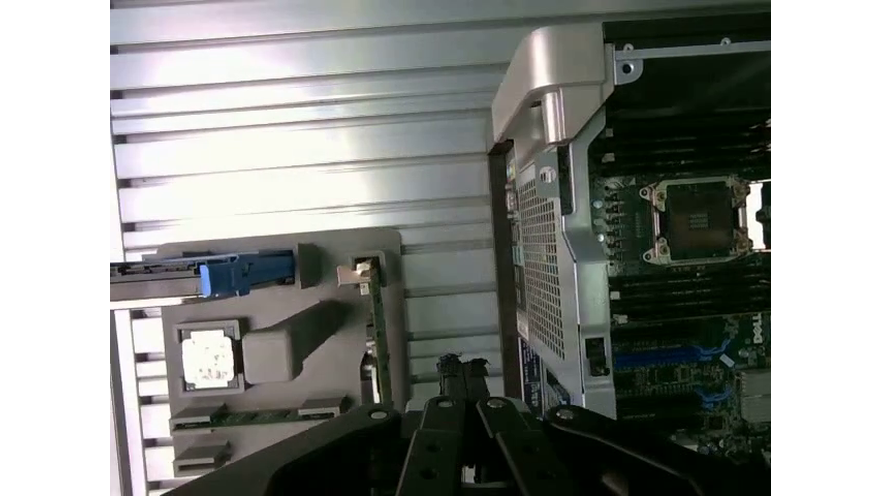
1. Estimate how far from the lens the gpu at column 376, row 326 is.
roughly 290 mm
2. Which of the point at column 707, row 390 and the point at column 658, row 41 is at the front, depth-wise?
the point at column 658, row 41
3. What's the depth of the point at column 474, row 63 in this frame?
roughly 362 mm
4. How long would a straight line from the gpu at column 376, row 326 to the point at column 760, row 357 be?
roughly 340 mm
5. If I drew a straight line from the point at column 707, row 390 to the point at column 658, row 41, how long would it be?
roughly 305 mm
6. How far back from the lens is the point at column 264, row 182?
roughly 367 mm
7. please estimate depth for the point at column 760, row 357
roughly 359 mm
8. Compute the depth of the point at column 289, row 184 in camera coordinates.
roughly 368 mm
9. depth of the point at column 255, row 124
roughly 365 mm
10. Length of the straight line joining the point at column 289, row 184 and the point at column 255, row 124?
roughly 62 mm
